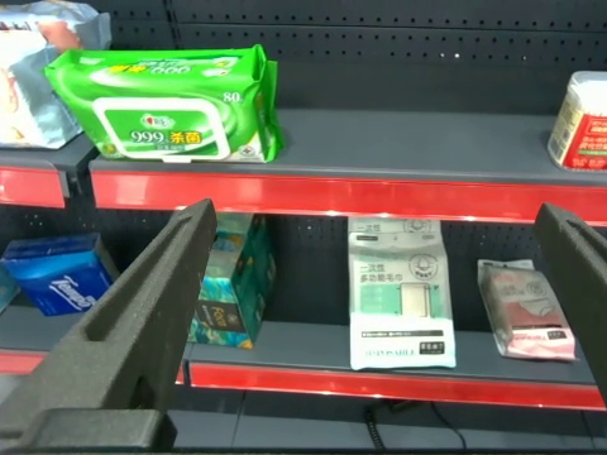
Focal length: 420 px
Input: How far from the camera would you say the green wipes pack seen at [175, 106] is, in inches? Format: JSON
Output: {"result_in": 14.5}
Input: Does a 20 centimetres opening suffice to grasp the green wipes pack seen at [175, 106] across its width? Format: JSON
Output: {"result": true}
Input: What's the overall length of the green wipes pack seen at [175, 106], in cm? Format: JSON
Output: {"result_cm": 18.4}
